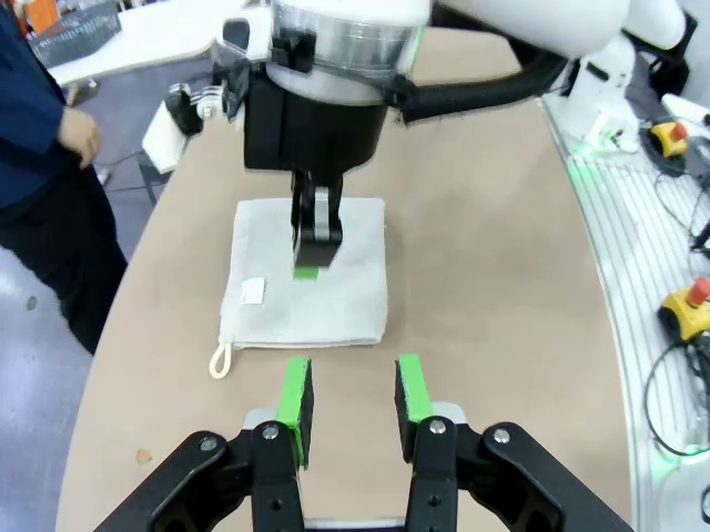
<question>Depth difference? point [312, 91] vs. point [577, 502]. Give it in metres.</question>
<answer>Approximately 0.131 meters.</answer>
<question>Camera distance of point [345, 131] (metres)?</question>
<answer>0.225 meters.</answer>
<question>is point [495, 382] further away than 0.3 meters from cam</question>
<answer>Yes</answer>
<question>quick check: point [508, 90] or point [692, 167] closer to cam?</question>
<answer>I'd say point [508, 90].</answer>
